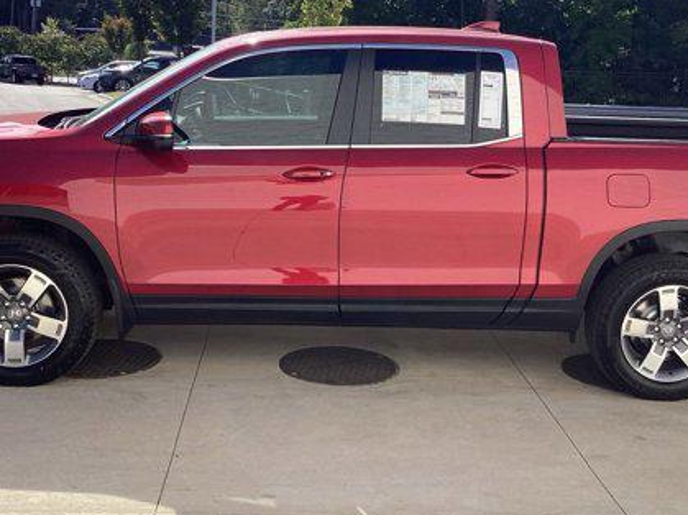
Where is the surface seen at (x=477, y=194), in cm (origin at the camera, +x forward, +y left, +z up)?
(454, -68, 32)

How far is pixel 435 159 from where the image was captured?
179 inches

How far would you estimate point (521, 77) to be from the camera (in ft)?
15.2

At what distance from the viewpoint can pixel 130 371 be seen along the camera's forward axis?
5043 mm

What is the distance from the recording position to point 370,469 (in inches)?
156

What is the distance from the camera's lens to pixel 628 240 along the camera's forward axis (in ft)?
15.3

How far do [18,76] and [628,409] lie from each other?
4713 cm

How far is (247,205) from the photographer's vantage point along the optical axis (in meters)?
4.56

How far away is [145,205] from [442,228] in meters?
1.53

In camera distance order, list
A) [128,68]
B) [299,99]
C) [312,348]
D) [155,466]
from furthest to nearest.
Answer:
[128,68], [312,348], [299,99], [155,466]

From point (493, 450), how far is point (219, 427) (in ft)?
4.31

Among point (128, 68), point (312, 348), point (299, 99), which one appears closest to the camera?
point (299, 99)

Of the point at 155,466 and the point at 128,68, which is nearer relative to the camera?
the point at 155,466

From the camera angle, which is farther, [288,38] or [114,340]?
[114,340]

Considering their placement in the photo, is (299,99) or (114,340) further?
(114,340)

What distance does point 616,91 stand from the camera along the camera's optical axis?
32834 mm

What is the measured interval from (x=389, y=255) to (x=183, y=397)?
4.30 feet

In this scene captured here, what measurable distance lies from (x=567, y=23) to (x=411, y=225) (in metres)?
31.3

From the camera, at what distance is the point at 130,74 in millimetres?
35734

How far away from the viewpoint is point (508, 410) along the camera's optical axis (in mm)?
4654

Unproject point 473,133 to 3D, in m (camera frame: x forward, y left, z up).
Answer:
(4.60, -0.67, 0.65)

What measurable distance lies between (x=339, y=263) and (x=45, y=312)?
5.16 ft

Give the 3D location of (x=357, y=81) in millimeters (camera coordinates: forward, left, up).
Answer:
(4635, -69, 925)
